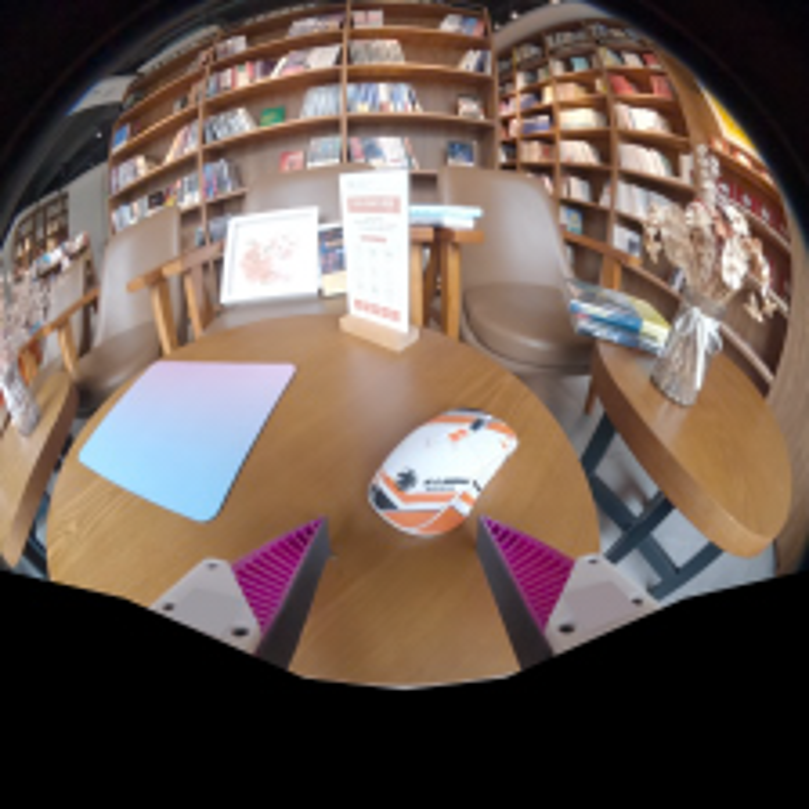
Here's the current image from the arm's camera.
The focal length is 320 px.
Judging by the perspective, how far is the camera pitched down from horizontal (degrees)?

Approximately 40°.

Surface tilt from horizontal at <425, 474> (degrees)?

Approximately 5°.

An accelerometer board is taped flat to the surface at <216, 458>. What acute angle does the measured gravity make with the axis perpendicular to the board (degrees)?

Approximately 0°.

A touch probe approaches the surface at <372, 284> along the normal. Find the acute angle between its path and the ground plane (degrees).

Approximately 1°.

